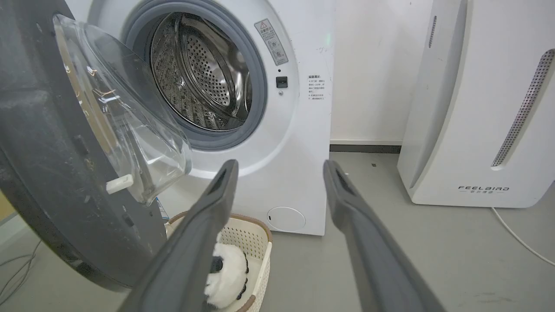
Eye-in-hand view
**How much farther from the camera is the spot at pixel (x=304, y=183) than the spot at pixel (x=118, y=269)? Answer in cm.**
35.4 centimetres.

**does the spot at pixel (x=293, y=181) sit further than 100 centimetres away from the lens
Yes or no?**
No.

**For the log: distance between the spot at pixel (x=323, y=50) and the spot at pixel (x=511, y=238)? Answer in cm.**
78.0 centimetres.

